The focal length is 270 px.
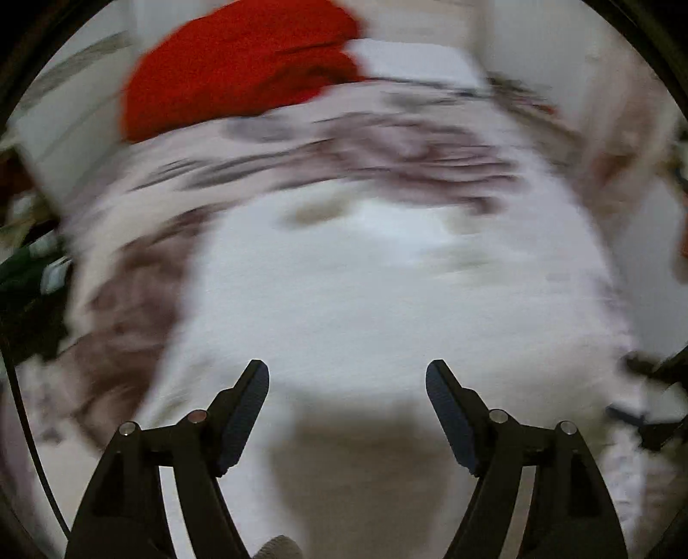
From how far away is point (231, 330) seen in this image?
0.204m

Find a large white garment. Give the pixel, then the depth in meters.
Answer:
(366, 293), 0.225 meters

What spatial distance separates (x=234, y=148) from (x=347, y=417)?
0.465m

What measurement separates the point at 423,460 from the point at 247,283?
0.208 m

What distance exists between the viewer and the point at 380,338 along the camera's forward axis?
0.666 feet

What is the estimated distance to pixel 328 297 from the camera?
0.734ft

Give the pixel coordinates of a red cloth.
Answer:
(241, 65)

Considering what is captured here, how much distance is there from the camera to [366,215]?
293mm

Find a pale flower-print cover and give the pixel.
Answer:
(344, 142)

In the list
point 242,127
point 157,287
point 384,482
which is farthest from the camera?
point 242,127

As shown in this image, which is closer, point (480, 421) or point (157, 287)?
point (480, 421)

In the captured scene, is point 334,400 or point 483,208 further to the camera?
point 483,208

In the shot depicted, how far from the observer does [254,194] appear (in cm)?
32.8

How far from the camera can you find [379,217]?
11.31 inches

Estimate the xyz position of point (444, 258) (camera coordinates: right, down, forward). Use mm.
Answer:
(101, -31, 247)

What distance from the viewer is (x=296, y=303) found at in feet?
0.721

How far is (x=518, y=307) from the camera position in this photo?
21.3 cm

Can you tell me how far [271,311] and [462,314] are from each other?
165 mm

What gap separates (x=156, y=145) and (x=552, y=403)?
33.69 inches

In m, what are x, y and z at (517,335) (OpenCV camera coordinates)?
(0.158, 0.042, 0.197)
